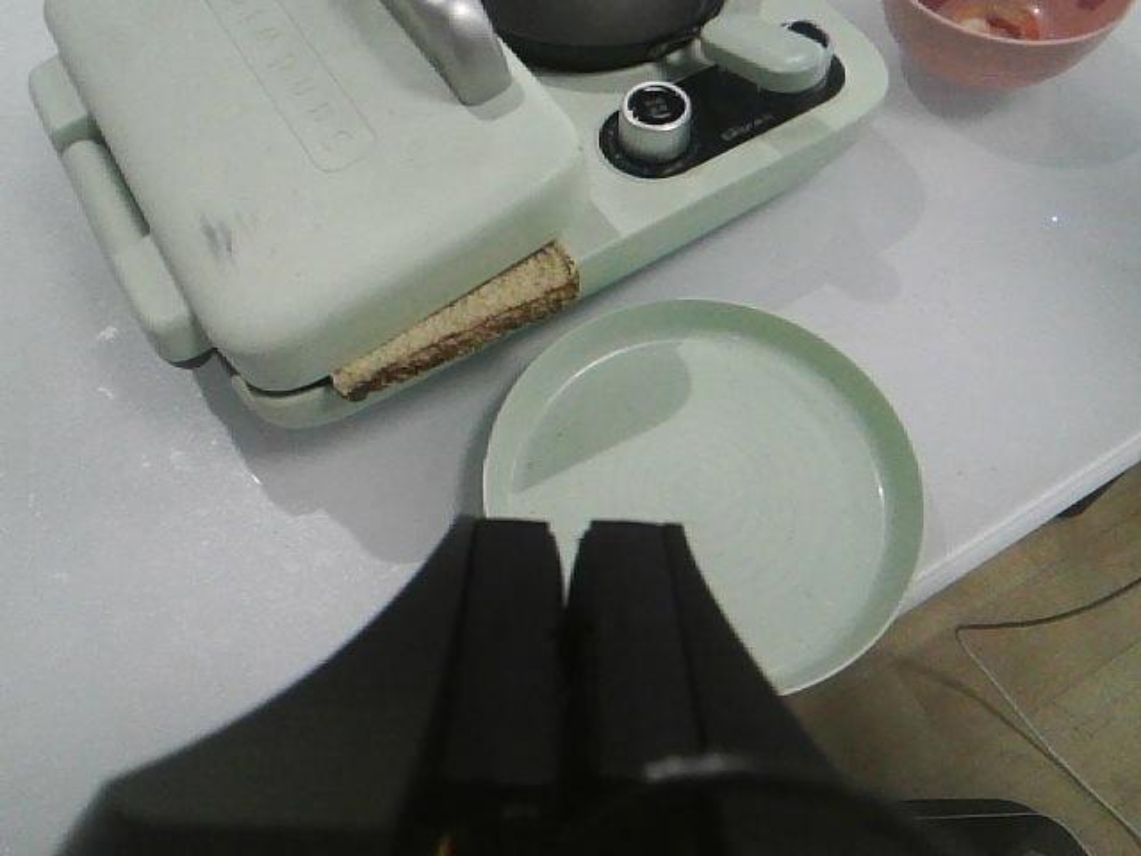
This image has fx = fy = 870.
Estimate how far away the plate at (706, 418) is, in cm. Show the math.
True span ≈ 18.1 cm
Edges: (535, 362), (910, 579)
Span in the image = √((910 − 535)² + (579 − 362)²) = 433 px
Depth = focal length × true span / span in the image = 870 × 18.1 / 433 = 36.4 cm
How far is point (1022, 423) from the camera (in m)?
0.404
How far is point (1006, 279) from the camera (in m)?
0.445
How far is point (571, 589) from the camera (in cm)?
10.4
